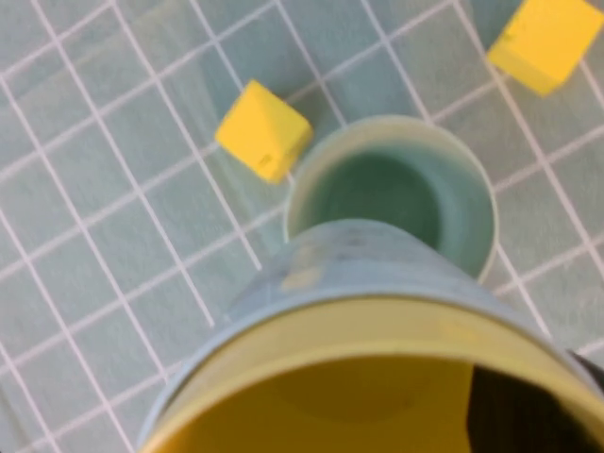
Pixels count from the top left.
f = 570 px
How much distance separates the camera from point (280, 28)? Use metres.
It's roughly 0.321 meters from the lens.
What's the distance from my viewpoint to point (182, 335)? Use metres.
The depth is 0.341 meters.
How far is point (394, 20) away from point (470, 75)? Use metres.
roughly 0.049 meters
Where along the depth axis is point (470, 75), counting from the camera? Use metres.
Somewhere near 0.294 meters.
What's the 3D distance point (226, 21) to point (280, 28)? Use metres.
0.032 meters
In this picture, how far from the camera is point (226, 21)? Use metres.
The camera is 0.326 meters from point (226, 21).
I need to know: is point (478, 50) over 0.1 meters from the camera?
yep
